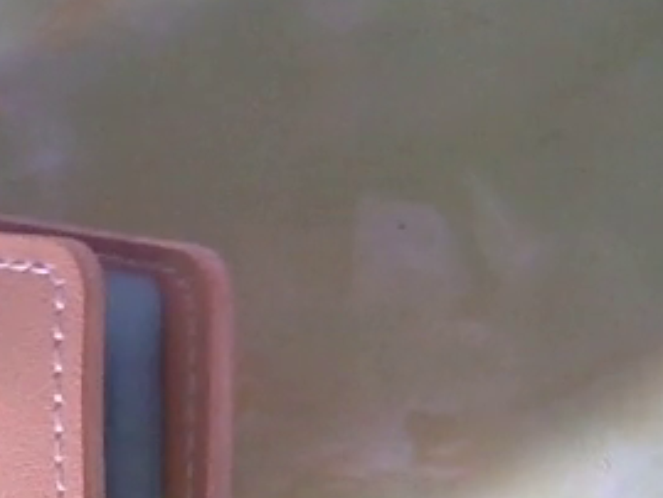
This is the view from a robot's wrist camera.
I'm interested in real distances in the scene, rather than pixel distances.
**Question:** How far are the spot at (314,437) and the spot at (508,205) from each other?
**Answer:** 1.6 inches

**Question:** At what distance from the camera does the spot at (452,267) appear?
**Answer:** 5.0 inches

**Question:** For this image, determine the depth of the spot at (585,467).
**Answer:** 4.9 inches

**Question:** Need depth of the spot at (277,173) from the camera.
**Answer:** 5.1 inches

**Question:** I want to know how far the spot at (247,408) is from the camera.
**Answer:** 5.2 inches

**Question:** How far is the spot at (70,129) to the spot at (277,173)?
**Answer:** 1.2 inches

**Question:** Need depth of the spot at (508,205) from the camera.
**Answer:** 4.9 inches

**Question:** Give the depth of the spot at (70,129) relative to the camera.
**Answer:** 5.2 inches

